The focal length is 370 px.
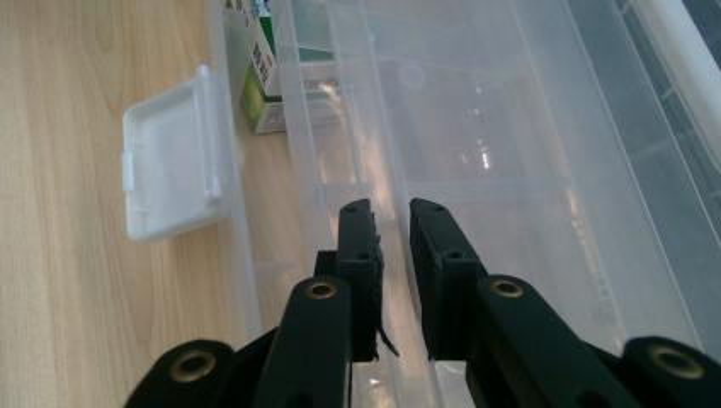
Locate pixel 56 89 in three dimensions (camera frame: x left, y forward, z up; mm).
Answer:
(185, 224, 70)

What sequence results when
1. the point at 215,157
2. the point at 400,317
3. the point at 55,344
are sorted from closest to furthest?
the point at 400,317 → the point at 215,157 → the point at 55,344

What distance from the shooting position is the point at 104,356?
0.191 metres

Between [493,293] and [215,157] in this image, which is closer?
[493,293]

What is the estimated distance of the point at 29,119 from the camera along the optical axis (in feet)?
0.696

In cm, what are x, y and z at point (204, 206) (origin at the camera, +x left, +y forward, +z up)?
(6.4, 15.3, -0.1)

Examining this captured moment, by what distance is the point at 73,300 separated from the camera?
193mm

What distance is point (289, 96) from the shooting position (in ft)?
0.510

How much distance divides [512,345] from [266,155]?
0.238 metres

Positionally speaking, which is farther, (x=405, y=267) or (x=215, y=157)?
(x=215, y=157)

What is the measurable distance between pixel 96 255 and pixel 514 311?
223 mm

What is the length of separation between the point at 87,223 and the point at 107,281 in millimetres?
35

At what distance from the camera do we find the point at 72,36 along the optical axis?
0.238 metres

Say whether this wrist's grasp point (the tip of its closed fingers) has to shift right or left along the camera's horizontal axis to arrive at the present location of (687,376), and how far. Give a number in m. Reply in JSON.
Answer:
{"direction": "right", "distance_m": 0.037}

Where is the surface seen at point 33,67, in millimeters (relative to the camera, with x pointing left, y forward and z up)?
(197, 222, 83)

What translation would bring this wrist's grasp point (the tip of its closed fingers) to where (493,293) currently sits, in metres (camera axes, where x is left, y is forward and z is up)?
(-0.016, -0.044, -0.010)

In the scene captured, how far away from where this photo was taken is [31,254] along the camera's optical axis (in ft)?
0.630

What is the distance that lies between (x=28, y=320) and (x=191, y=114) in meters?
0.133

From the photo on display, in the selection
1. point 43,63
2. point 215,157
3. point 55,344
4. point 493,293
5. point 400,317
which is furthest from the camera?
point 43,63

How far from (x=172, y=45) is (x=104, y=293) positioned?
176mm

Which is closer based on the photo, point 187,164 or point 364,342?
point 364,342

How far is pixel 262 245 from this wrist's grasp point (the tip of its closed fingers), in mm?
154

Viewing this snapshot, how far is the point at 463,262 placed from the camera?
0.248 ft

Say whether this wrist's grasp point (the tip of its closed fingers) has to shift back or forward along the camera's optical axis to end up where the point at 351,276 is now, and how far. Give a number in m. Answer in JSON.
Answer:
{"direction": "back", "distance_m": 0.035}

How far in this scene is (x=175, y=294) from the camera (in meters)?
0.215

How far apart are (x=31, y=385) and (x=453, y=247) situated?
21.6cm

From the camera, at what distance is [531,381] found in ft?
0.165
